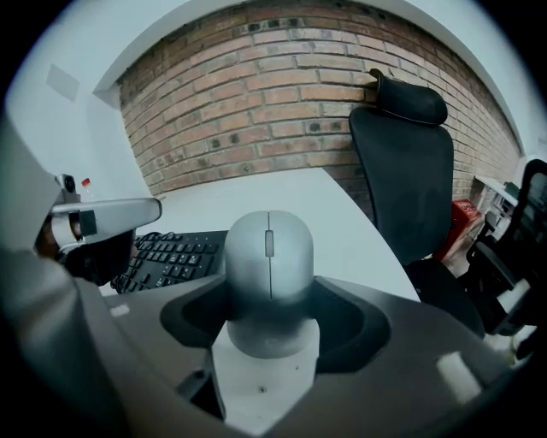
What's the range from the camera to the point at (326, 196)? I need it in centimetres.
28.4
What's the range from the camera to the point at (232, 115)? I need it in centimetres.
37.5
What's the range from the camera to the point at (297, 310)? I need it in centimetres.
7.2
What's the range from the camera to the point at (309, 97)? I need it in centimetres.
33.2
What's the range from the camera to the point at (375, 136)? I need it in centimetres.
26.1
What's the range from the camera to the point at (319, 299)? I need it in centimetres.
7.4
